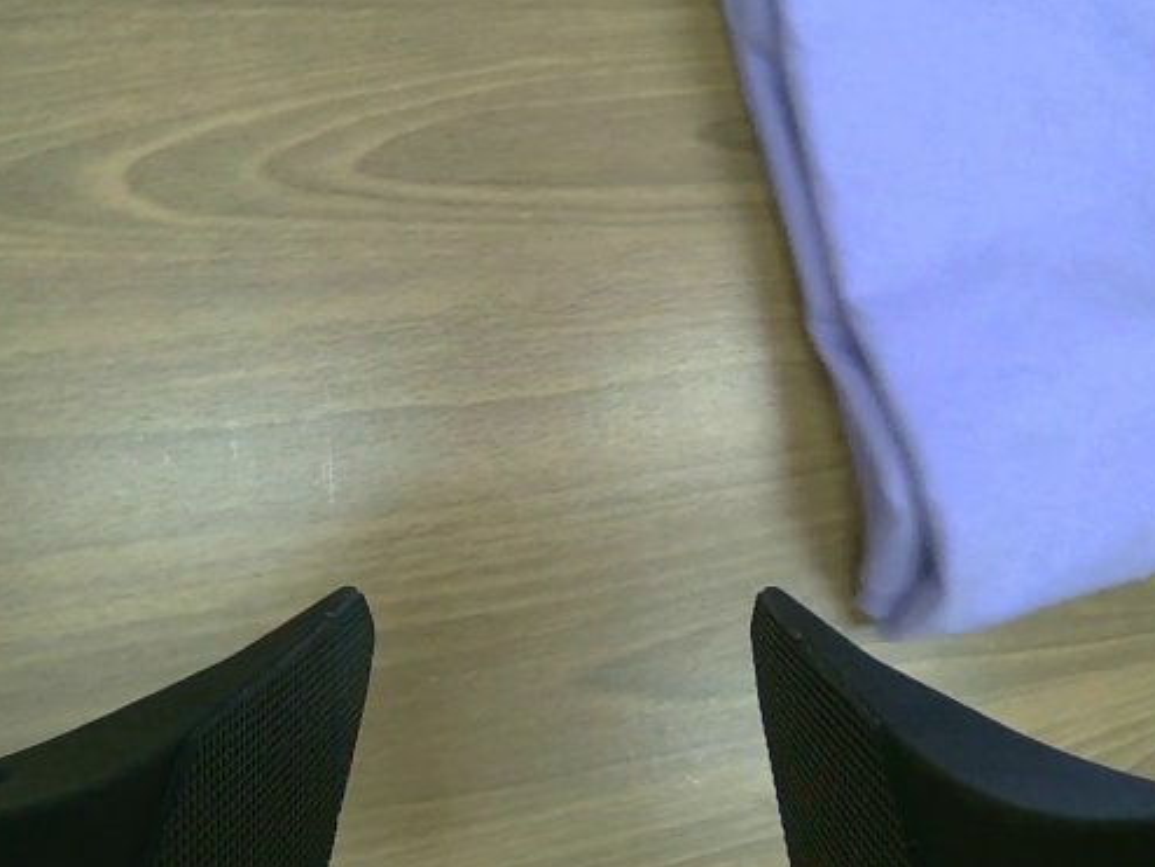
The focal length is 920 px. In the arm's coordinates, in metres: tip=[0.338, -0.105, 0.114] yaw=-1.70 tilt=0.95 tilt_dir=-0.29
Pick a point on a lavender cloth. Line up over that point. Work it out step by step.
Lavender cloth: pixel (1048, 139)
Where the gripper would land: (491, 584)
Offset right in the picture ≈ 0.157 m
Offset up in the picture ≈ 0.127 m
Picture right, in the arm's axes = (cos(yaw), sin(yaw)) = (cos(-1.70), sin(-1.70)) = (-0.129, -0.992)
Picture up, in the arm's axes = (-sin(yaw), cos(yaw)) = (0.992, -0.129)
Move = offset right · picture right + offset up · picture up = 0.157 · (-0.129, -0.992) + 0.127 · (0.992, -0.129) = (0.106, -0.172) m
Target = tip + move = (0.338, -0.105) + (0.106, -0.172) = (0.444, -0.277) m
Distance to move = √(0.106² + (-0.172)²) = 0.202 m
Lined up before moving (within 0.02 m)? 0.202 ≥ 0.02, so no
